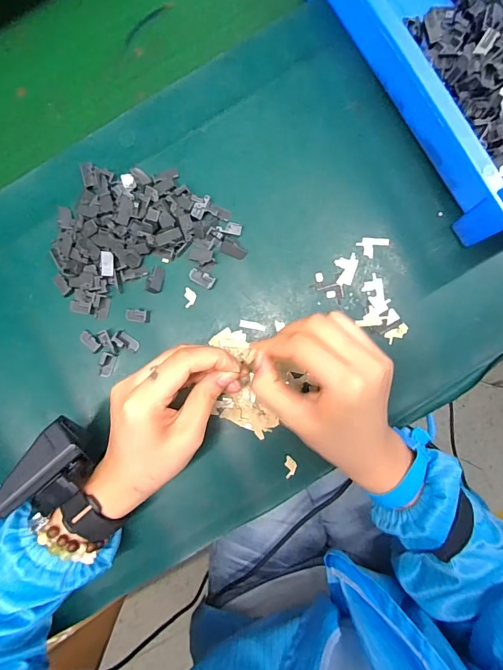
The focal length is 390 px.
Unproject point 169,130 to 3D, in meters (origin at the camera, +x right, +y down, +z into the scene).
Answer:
(-0.072, -0.179, 0.341)

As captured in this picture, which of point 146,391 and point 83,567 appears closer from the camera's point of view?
point 146,391

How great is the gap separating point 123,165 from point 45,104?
4.15 inches

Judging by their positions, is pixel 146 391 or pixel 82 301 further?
pixel 82 301

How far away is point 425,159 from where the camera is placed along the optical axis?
0.33 meters

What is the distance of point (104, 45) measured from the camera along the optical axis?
14.12 inches

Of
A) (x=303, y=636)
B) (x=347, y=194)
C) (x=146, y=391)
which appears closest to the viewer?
(x=146, y=391)

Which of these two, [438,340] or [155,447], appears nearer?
[155,447]

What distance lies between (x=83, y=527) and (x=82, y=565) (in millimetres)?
39

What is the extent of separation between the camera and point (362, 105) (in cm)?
33.6

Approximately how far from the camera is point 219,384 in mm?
279

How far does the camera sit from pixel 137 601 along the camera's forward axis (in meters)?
1.04

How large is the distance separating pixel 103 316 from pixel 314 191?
8.42 inches

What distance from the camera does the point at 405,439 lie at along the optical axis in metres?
0.32

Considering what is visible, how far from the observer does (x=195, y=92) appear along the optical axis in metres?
0.34

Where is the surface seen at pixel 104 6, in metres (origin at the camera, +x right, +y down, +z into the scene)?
(-0.137, -0.308, 0.364)

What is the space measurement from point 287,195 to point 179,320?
0.14m

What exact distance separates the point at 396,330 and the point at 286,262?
0.11 metres

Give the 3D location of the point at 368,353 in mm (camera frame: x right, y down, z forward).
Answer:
(81, 13, 268)

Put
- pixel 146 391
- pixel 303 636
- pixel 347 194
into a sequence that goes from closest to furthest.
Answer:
pixel 146 391, pixel 303 636, pixel 347 194

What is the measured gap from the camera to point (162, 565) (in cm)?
33.0

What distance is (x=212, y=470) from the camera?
1.092ft

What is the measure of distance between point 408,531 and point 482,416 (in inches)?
34.24
